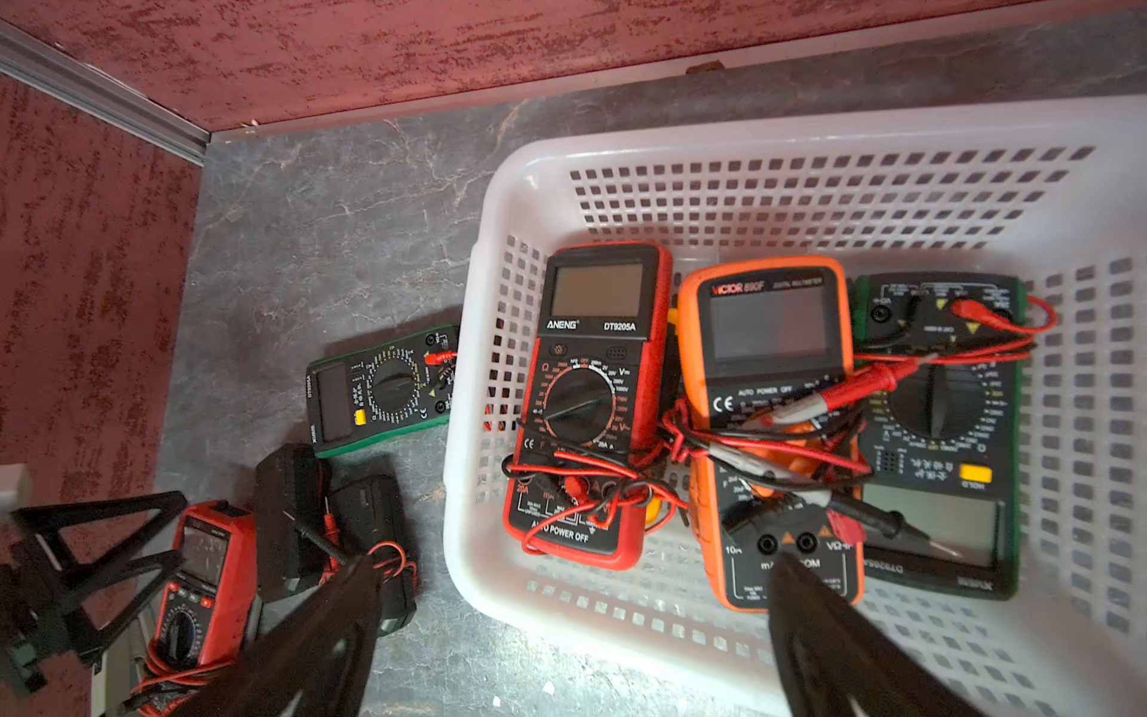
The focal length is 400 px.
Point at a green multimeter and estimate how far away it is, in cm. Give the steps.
Position in the image: (380, 392)
Endpoints: (374, 346), (399, 434)
Size in the image = √((399 − 374)² + (434 − 346)²) = 91 px
Physical size ≈ 7.9 cm
Distance from the camera = focal length × physical size ÷ size in the image = 400 × 7.9 ÷ 91 = 34.7 cm
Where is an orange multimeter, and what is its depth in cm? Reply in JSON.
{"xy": [762, 315], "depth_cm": 20.7}
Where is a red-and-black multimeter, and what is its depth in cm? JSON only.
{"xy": [599, 347], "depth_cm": 25.4}
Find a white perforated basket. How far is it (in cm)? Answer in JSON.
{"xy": [986, 187], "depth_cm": 21.0}
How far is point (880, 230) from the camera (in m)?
0.255
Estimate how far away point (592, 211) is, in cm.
28.7
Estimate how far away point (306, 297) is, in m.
0.435
